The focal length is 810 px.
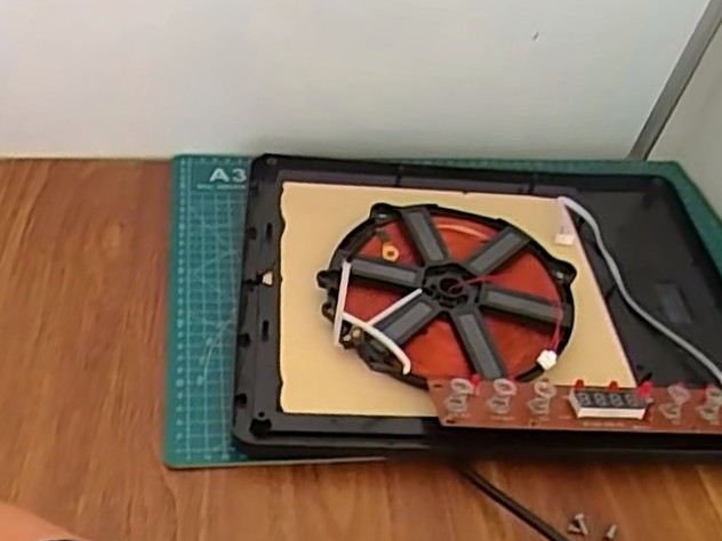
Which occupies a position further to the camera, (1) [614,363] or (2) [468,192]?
(2) [468,192]

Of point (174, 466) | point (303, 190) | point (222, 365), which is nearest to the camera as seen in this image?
point (174, 466)

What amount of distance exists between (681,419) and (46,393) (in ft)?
1.25

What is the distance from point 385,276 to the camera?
0.54 m

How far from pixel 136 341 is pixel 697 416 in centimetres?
35.0

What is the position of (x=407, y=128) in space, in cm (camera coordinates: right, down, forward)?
(4.4, -13.6, 77.6)

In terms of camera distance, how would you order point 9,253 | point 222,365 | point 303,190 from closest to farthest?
point 222,365 → point 9,253 → point 303,190

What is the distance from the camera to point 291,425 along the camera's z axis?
1.505 feet

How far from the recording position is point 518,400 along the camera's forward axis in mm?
473

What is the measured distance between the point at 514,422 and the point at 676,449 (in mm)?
99

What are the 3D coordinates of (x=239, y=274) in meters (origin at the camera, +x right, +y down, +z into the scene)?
(-0.085, 0.003, 0.564)

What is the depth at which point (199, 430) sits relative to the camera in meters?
0.46

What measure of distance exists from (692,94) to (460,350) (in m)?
0.37

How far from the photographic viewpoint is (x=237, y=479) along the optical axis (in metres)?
0.45

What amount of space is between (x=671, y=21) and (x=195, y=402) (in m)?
0.46

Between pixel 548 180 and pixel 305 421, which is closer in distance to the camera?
pixel 305 421

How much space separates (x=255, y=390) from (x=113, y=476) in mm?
92

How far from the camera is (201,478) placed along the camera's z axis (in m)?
0.44

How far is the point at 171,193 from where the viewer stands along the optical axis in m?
0.63

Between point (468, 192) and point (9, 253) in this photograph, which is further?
point (468, 192)

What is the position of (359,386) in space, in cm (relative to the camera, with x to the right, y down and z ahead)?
(-0.1, 6.9, 48.3)

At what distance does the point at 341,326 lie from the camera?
503 millimetres

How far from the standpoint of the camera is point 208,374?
1.615 ft
